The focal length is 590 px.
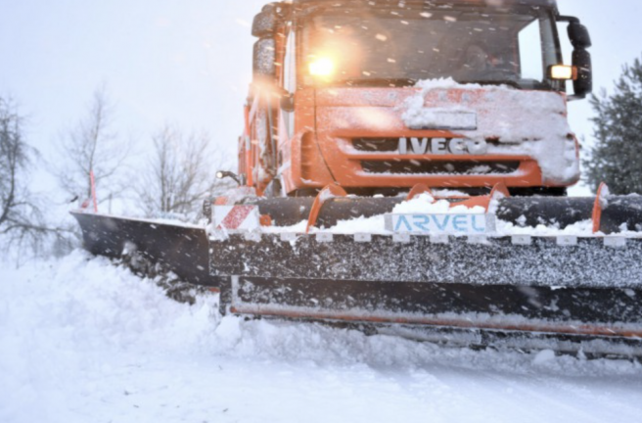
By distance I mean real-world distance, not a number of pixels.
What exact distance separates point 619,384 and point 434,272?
114cm

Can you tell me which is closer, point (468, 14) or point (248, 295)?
point (248, 295)

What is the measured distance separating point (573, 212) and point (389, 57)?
2.11 meters

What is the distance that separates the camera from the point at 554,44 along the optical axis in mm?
4889

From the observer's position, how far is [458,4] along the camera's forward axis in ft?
15.5

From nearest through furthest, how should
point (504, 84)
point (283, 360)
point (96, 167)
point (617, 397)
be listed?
point (617, 397) → point (283, 360) → point (504, 84) → point (96, 167)

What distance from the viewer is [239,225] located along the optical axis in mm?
3396

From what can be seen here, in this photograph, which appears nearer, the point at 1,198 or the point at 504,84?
the point at 504,84

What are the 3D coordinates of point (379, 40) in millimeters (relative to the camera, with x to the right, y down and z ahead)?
(461, -1352, 4615)

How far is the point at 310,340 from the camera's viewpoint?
372 cm

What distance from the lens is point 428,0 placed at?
4.70m

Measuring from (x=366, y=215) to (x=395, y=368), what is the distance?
894mm

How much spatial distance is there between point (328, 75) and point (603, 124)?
707 inches

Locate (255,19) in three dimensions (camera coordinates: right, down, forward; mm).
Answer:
(-523, -1551, 4742)

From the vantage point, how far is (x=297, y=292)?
12.0ft

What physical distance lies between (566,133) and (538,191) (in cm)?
49

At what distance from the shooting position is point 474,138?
4.27 meters

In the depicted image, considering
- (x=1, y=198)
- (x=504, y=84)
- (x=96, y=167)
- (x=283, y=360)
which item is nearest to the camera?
(x=283, y=360)

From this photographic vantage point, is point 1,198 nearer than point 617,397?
No

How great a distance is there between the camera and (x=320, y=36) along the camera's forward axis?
4612mm

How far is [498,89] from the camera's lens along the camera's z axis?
171 inches

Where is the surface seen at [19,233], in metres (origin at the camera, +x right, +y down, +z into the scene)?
(-10.83, 0.79, 21.58)

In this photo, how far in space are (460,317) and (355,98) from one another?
5.91ft
